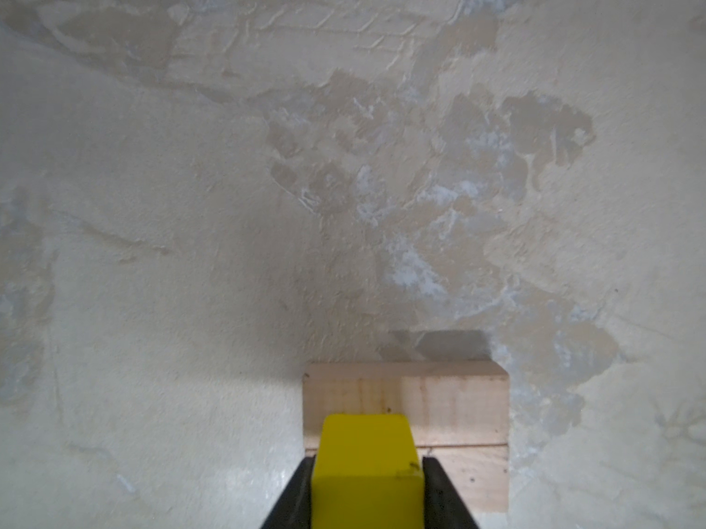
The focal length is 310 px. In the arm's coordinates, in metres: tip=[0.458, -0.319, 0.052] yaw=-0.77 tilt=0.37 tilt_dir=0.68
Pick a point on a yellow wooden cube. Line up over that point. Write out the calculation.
Yellow wooden cube: at (366, 448)
Going straight down, the gripper lands at: (368, 449)
Offset right in the picture ≈ -0.001 m
Offset up in the picture ≈ 0.001 m
Picture right, in the arm's axes = (cos(yaw), sin(yaw)) = (cos(-0.77), sin(-0.77)) = (0.718, -0.696)
Picture up, in the arm's axes = (-sin(yaw), cos(yaw)) = (0.696, 0.718)
Move = offset right * picture right + offset up * picture up = -0.001 * (0.718, -0.696) + 0.001 * (0.696, 0.718) = (0.000, 0.001) m
New position = tip + move = (0.458, -0.319) + (0.000, 0.001) = (0.458, -0.318) m
Length of the move = sqrt(0.000^2 + 0.001^2) = 0.001 m
Lined up before the move (within 0.02 m)? 0.001 < 0.02, so yes
